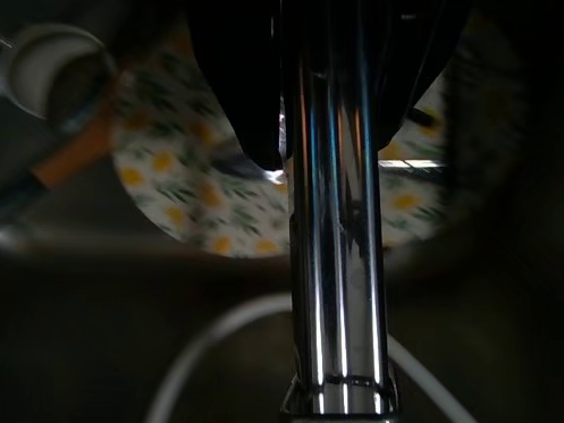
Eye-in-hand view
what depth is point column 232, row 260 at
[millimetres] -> about 354 mm
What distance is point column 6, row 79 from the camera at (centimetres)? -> about 28.2 cm
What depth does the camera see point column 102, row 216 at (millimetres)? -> about 362 mm
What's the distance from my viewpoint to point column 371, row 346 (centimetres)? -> about 7.2 cm
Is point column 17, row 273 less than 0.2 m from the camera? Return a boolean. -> false
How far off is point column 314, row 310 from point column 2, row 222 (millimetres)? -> about 368 mm
